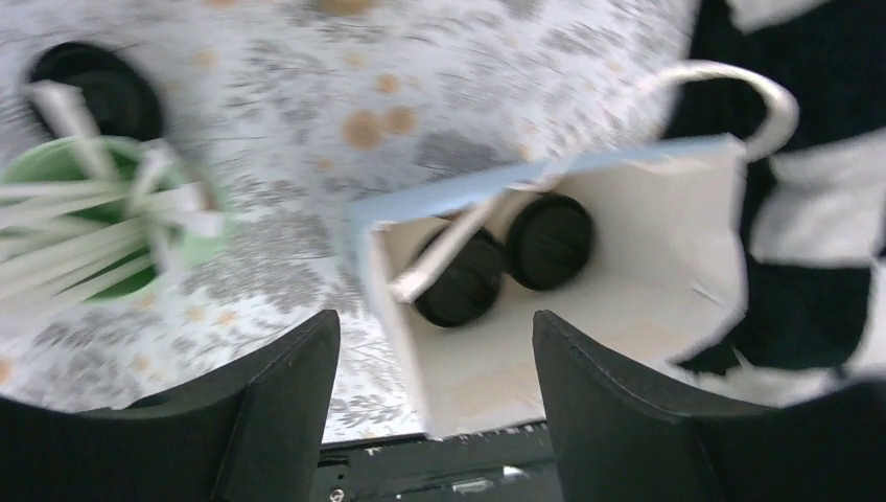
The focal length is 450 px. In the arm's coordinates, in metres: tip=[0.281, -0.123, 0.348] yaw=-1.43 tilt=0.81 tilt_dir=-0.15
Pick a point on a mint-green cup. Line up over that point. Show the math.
Mint-green cup: at (44, 164)
Where the gripper would land: (351, 239)
Gap right in the picture ~ -0.197 m
Gap up in the picture ~ 0.059 m
Picture right, in the arm's axes = (cos(yaw), sin(yaw)) = (cos(-1.43), sin(-1.43)) = (0.140, -0.990)
Picture up, in the arm's axes = (-sin(yaw), cos(yaw)) = (0.990, 0.140)
Move = gap right * picture right + gap up * picture up = -0.197 * (0.140, -0.990) + 0.059 * (0.990, 0.140) = (0.031, 0.203) m
Goal = tip + move = (0.281, -0.123) + (0.031, 0.203) = (0.312, 0.080) m
Length of the move = sqrt(0.031**2 + 0.203**2) = 0.205 m
Lined up before moving (within 0.02 m)? 0.205 >= 0.02, so no
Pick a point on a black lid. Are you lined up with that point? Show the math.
Black lid: at (549, 241)
Where the gripper would land: (351, 239)
Gap right in the picture ~ 0.154 m
Gap up in the picture ~ 0.005 m
Picture right, in the arm's axes = (cos(yaw), sin(yaw)) = (cos(-1.43), sin(-1.43)) = (0.140, -0.990)
Picture up, in the arm's axes = (-sin(yaw), cos(yaw)) = (0.990, 0.140)
Move = gap right * picture right + gap up * picture up = 0.154 * (0.140, -0.990) + 0.005 * (0.990, 0.140) = (0.027, -0.152) m
Goal = tip + move = (0.281, -0.123) + (0.027, -0.152) = (0.308, -0.275) m
Length of the move = sqrt(0.027**2 + (-0.152)**2) = 0.154 m
Lined up (within 0.02 m)? 0.154 >= 0.02, so no
